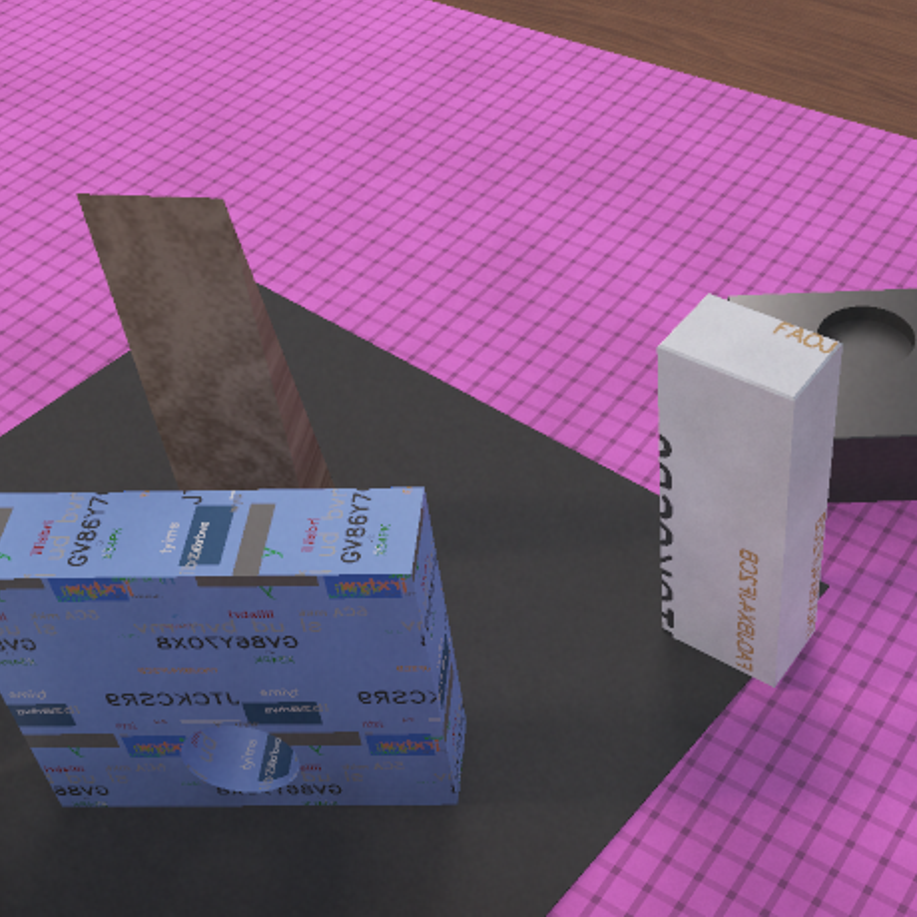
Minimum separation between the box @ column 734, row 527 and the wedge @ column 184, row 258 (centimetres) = 13.3
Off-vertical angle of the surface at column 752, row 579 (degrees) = 0
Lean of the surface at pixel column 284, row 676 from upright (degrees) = 0
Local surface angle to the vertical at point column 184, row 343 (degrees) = 0
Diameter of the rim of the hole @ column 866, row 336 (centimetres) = 3.9
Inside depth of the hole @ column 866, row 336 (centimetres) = 0.7
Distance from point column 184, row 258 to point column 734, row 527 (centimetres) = 19.1
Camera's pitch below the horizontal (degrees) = 44
